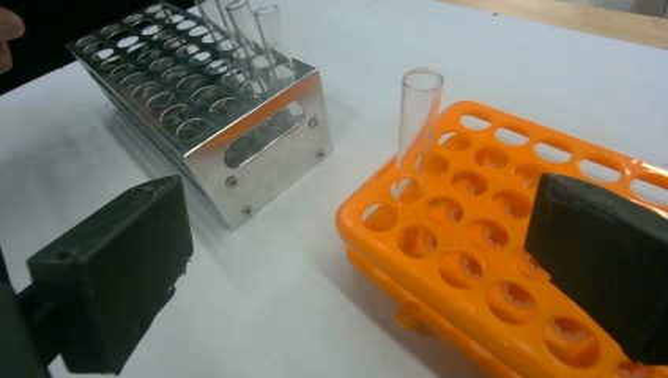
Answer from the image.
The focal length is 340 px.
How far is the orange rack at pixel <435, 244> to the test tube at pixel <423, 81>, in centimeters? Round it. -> A string stretched from the orange rack at pixel <435, 244> to the test tube at pixel <423, 81> would measure 7 centimeters.
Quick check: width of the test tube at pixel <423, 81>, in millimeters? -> The test tube at pixel <423, 81> is roughly 14 millimeters across.
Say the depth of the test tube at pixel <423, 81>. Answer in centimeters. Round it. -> The range from the camera to the test tube at pixel <423, 81> is 13 centimeters.
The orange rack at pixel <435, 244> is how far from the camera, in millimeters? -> The estimated depth of the orange rack at pixel <435, 244> from the camera is 156 millimeters.
